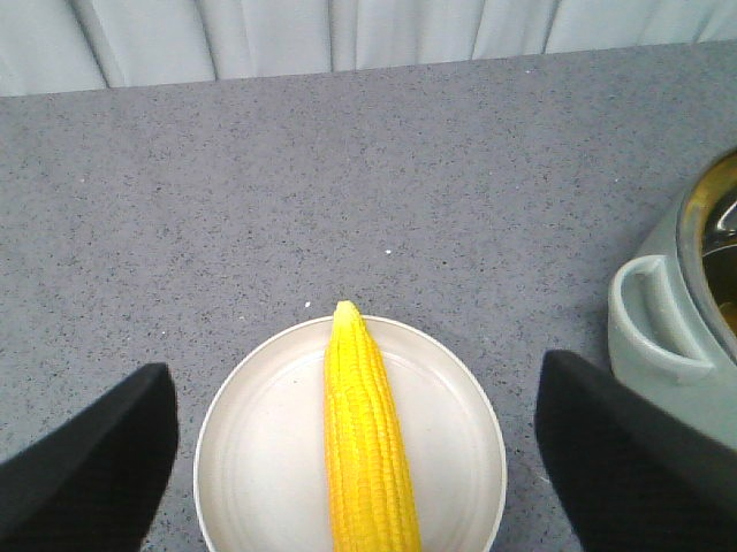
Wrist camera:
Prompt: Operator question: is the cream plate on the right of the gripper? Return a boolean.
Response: false

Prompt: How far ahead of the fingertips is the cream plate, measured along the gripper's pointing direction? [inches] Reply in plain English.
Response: 7.7 in forward.

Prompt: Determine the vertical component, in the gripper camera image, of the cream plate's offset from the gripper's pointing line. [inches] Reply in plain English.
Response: Looks like 7.7 in down.

